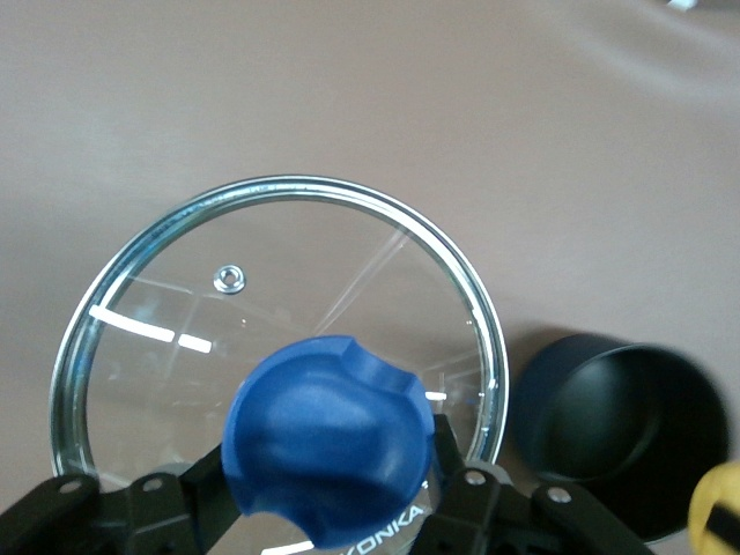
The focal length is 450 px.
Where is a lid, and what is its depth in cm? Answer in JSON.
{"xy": [263, 265], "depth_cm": 40.3}
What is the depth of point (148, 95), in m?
0.392
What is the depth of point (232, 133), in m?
0.400
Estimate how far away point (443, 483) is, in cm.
11.9
